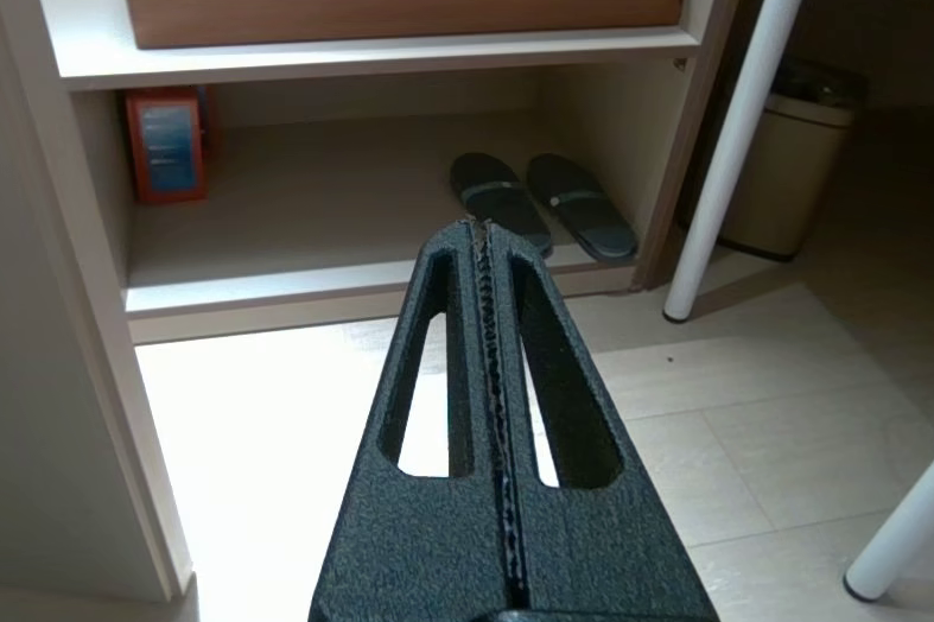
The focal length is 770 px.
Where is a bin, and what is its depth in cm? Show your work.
Location: (818, 94)
Edge pixels: (759, 254), (827, 66)
Size in pixels = √((827 − 759)² + (254 − 66)²) = 200 px
Actual size ≈ 32.5 cm
Distance = focal length × actual size / size in pixels = 770 × 32.5 / 200 = 125.1 cm
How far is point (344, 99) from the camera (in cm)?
148.8
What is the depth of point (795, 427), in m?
1.068
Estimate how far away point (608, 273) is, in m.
1.251
